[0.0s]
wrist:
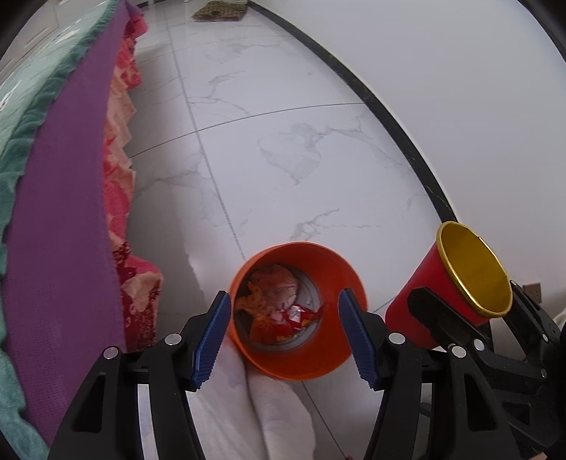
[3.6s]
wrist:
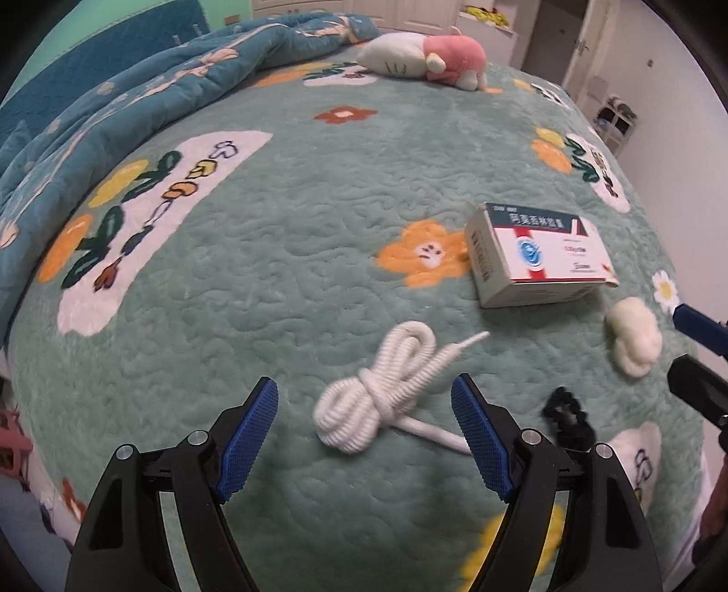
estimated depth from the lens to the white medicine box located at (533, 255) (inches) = 6.0
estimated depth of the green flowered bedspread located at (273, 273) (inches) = 7.5
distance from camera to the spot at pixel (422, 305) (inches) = 7.3
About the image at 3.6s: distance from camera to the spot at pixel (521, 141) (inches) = 12.1
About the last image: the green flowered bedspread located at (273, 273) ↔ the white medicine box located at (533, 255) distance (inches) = 7.0
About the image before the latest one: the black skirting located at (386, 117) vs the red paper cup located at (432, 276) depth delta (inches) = 29.6
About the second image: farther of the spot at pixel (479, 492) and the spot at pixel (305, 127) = spot at pixel (305, 127)
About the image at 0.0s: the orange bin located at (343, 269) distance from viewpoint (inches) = 14.7
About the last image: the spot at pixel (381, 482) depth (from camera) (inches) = 5.2
